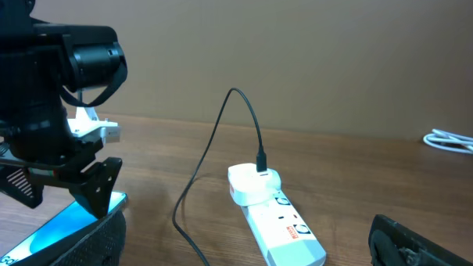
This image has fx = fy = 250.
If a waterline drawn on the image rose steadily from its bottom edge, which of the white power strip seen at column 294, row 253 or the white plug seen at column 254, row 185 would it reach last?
the white plug
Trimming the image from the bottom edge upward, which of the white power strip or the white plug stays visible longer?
the white plug
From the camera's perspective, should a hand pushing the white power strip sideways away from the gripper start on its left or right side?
left
